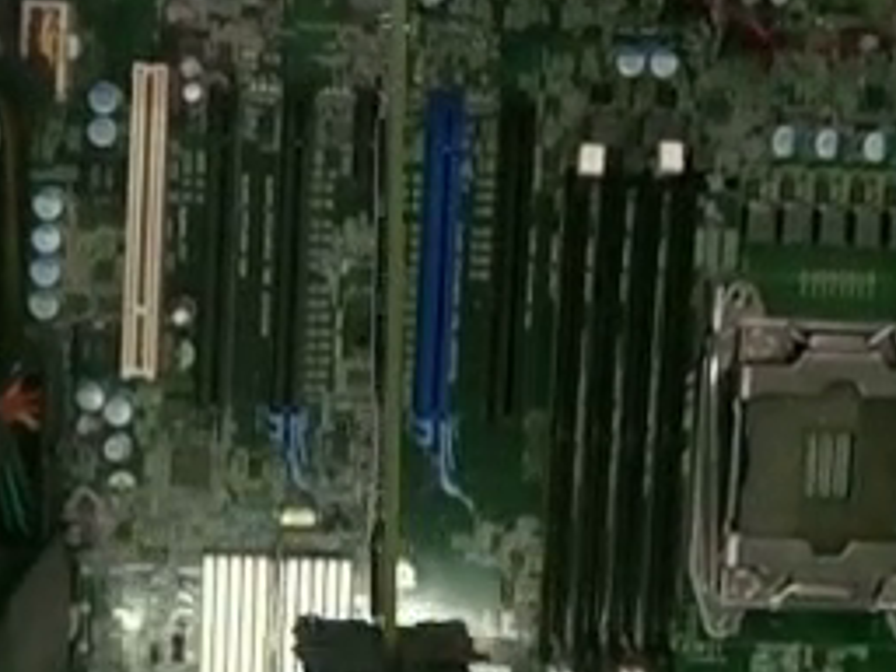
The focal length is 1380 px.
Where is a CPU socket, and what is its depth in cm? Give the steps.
Pixel: (827, 481)
Edge pixels: (829, 323), (829, 607)
Apparent span = 607 - 323 = 284 px
True span ≈ 8.2 cm
Depth = focal length × true span / apparent span = 1380 × 8.2 / 284 = 39.8 cm
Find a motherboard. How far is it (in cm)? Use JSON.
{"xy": [607, 295], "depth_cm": 39.0}
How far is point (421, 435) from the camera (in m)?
0.383
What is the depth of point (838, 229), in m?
0.388
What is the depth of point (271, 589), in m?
0.389
